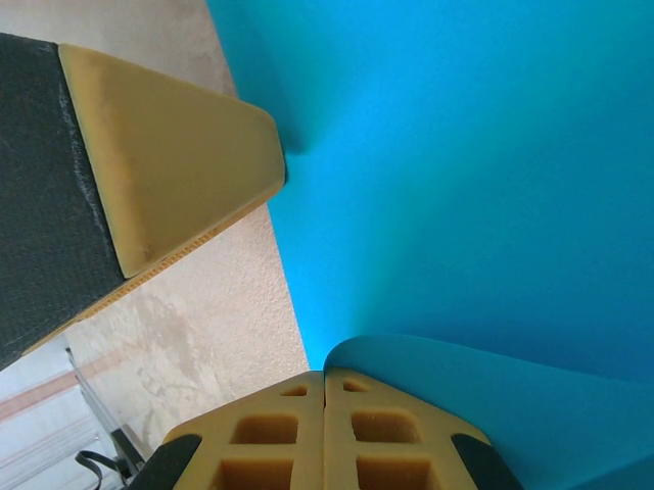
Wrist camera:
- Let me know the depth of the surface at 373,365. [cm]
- about 9 cm
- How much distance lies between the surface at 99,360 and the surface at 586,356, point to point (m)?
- about 0.44 m
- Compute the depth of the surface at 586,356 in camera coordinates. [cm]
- about 6 cm
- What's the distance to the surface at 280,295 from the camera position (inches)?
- about 5 in
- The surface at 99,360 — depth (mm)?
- about 400 mm
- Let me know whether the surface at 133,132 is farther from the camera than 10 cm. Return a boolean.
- false
